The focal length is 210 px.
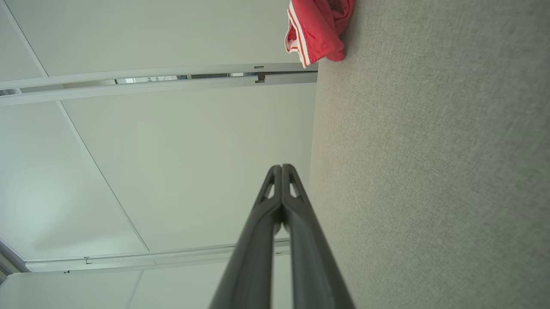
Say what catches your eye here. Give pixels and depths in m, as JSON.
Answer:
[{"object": "garment", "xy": [318, 28], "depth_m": 0.233}]

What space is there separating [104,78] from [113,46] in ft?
0.336

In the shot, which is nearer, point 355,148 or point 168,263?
point 355,148

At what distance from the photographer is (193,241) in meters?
1.079

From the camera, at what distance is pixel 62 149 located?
2.416ft

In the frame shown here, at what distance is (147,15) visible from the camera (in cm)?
58.9

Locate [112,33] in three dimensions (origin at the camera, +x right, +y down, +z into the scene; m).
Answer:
(-0.471, -0.350, 0.594)

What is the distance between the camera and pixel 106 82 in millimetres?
657

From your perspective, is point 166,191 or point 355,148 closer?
point 355,148

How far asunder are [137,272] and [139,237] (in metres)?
0.257

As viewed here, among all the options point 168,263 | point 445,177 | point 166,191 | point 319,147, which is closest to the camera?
point 445,177

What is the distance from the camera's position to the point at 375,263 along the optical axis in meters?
0.255

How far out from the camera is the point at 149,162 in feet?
2.695

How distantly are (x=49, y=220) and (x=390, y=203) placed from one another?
1345 millimetres

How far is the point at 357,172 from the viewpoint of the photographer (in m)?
0.279

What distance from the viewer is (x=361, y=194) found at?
0.273 meters

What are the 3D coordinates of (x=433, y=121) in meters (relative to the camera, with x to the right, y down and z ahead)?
(0.119, -0.024, 0.157)

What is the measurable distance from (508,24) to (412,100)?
0.076m
